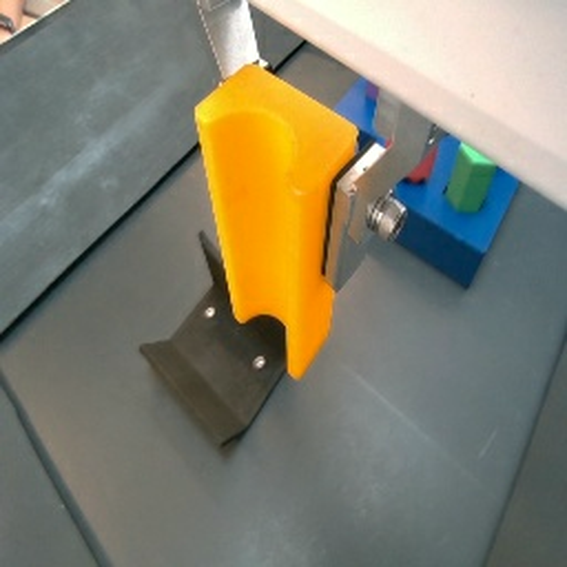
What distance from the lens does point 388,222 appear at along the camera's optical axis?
0.107 metres

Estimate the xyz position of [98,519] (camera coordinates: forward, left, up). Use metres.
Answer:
(0.319, 0.166, -0.165)

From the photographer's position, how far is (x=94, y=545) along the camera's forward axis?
0.309 m

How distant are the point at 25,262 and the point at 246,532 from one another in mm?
361

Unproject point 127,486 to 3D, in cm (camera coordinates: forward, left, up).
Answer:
(32.9, 14.4, -14.6)

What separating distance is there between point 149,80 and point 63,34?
11.2 centimetres

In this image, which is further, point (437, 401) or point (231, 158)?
point (437, 401)

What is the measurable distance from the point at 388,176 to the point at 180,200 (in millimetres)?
426

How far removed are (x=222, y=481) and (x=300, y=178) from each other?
279mm

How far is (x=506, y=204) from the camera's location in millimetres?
369

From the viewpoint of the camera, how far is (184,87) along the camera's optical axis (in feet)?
1.724

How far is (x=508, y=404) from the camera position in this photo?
32.8cm

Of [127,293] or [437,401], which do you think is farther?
[127,293]

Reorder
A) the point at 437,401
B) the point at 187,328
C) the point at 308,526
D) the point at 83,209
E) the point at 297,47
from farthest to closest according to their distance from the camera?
the point at 297,47 → the point at 83,209 → the point at 187,328 → the point at 437,401 → the point at 308,526

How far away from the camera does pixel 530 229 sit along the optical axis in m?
0.412

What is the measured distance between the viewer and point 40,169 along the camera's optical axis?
1.433 ft

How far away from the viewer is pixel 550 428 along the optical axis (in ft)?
0.981

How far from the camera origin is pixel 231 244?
153 mm

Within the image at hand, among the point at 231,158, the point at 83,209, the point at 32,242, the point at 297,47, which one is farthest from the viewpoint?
the point at 297,47

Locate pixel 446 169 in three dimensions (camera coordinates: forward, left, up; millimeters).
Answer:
(399, -197, 100)

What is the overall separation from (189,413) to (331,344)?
0.158 m

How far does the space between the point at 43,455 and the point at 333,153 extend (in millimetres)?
388

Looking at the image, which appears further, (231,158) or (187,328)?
(187,328)
